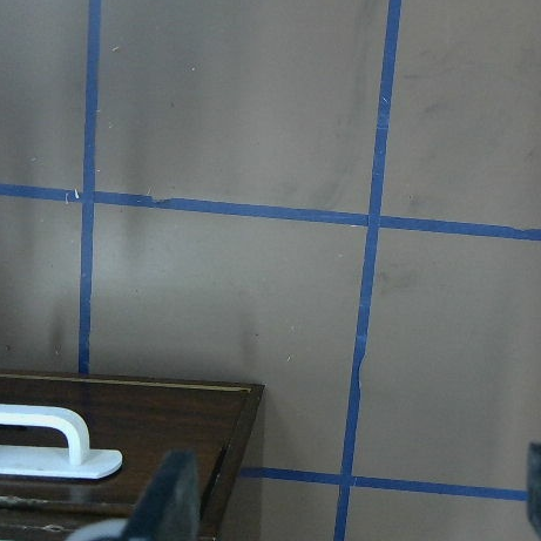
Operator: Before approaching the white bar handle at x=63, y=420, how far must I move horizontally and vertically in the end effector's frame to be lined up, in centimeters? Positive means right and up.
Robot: [-17.6, -6.4]
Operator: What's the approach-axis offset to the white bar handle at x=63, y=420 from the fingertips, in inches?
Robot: 7.1
